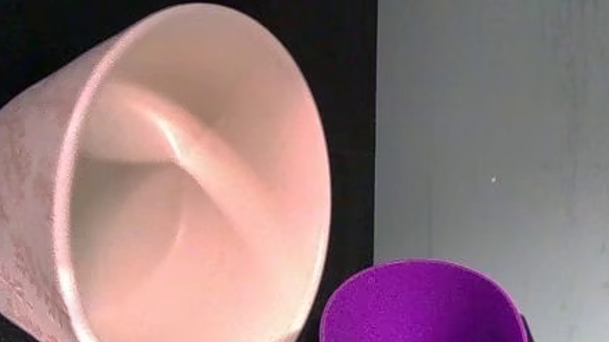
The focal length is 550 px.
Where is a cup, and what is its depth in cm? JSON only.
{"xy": [422, 337], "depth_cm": 16.6}
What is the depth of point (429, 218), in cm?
75.5
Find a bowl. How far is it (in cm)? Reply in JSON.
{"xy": [172, 205], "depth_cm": 24.4}
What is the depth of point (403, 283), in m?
0.163
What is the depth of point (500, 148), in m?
0.726
